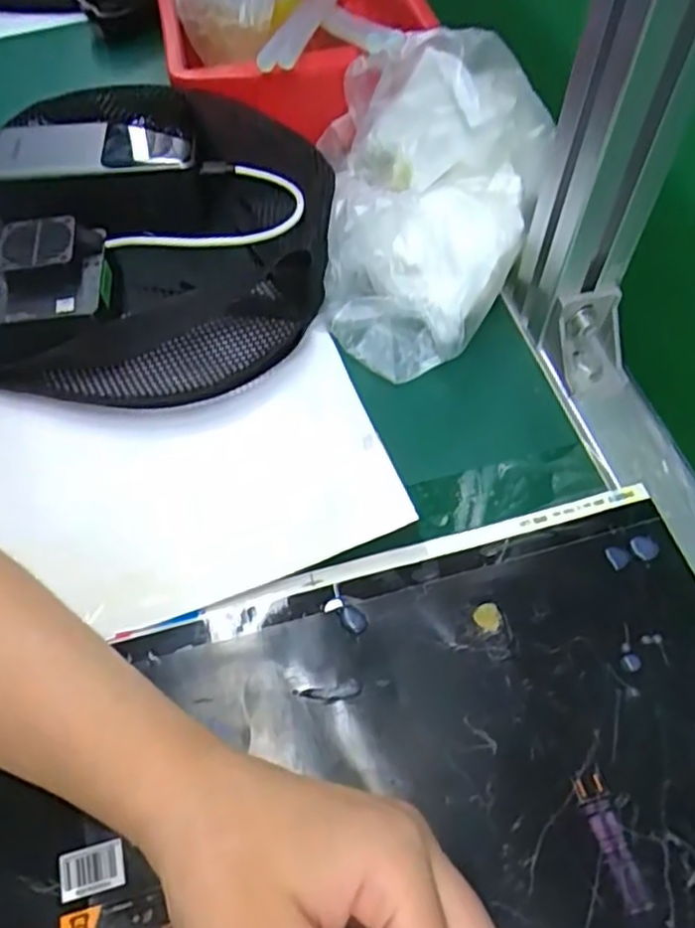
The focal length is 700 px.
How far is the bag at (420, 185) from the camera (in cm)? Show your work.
Edge pixels: (477, 28), (370, 370)
Actual span ≈ 20.5 cm
Span in the image = √((477 - 370)² + (370 - 28)²) = 358 px
Depth = focal length · actual span / span in the image = 700 · 20.5 / 358 = 40.1 cm
